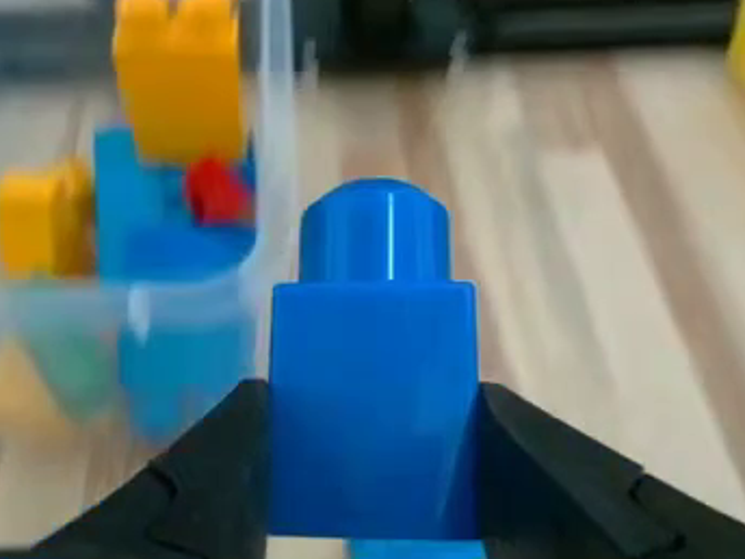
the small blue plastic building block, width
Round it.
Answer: approximately 3 cm
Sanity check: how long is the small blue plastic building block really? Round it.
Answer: approximately 5 cm
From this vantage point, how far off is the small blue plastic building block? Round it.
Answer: approximately 10 cm
